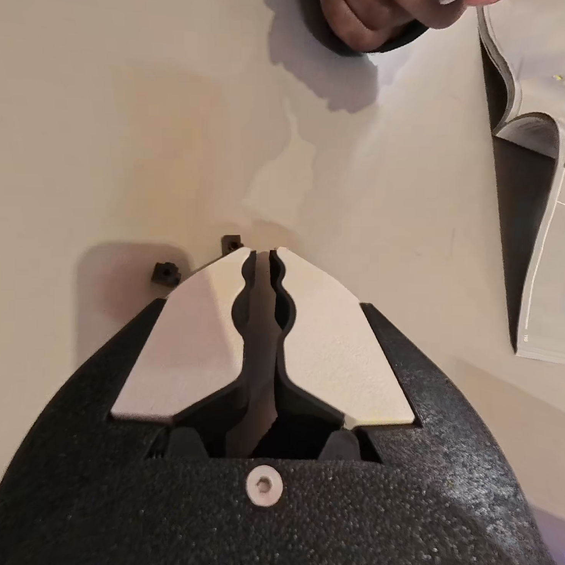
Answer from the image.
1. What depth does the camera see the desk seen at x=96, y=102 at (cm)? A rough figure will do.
Close to 14 centimetres.
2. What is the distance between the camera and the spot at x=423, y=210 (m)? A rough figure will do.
0.20 metres from the camera.
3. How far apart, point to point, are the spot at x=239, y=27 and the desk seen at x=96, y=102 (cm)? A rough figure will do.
The distance is about 10 centimetres.
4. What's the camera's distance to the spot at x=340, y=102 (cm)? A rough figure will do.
Estimated at 20 centimetres.
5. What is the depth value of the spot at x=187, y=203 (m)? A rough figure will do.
Looks like 0.15 metres.
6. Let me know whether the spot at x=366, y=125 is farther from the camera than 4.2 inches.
Yep
